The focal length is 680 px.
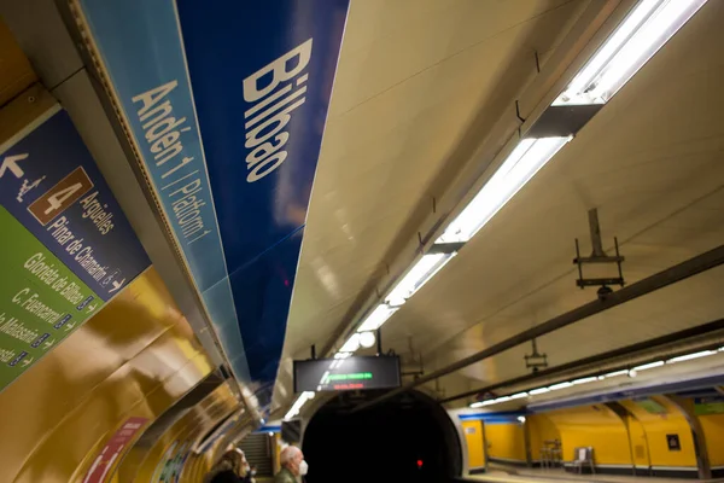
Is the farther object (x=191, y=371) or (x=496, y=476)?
(x=496, y=476)

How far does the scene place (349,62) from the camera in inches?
111

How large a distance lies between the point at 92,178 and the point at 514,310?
28.3 ft

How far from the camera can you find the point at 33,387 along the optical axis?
8.73 feet

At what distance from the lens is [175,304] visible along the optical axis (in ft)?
12.0

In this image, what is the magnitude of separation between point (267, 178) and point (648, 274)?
21.9ft

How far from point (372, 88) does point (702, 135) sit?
293cm

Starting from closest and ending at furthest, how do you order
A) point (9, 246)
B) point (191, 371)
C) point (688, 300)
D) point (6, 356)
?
1. point (9, 246)
2. point (6, 356)
3. point (191, 371)
4. point (688, 300)

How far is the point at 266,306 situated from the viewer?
5.28 meters

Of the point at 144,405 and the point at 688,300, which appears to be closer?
the point at 144,405

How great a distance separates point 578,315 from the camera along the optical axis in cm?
707

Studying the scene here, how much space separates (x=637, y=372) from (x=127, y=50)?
14.0 metres

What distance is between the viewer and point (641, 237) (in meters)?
6.93

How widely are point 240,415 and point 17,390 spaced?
38.8 ft

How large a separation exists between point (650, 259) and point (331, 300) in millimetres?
3572

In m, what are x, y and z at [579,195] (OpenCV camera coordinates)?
(1.86, -0.40, 5.82)

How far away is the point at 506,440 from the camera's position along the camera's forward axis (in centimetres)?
2327

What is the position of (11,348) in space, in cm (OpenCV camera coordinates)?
(-107, 33, 207)

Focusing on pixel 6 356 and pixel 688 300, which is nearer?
pixel 6 356

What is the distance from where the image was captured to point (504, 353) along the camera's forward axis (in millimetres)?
13188

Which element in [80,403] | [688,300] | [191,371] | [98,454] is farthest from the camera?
[688,300]

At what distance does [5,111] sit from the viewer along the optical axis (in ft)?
4.90

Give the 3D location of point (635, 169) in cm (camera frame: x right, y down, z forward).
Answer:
(216, -57, 537)
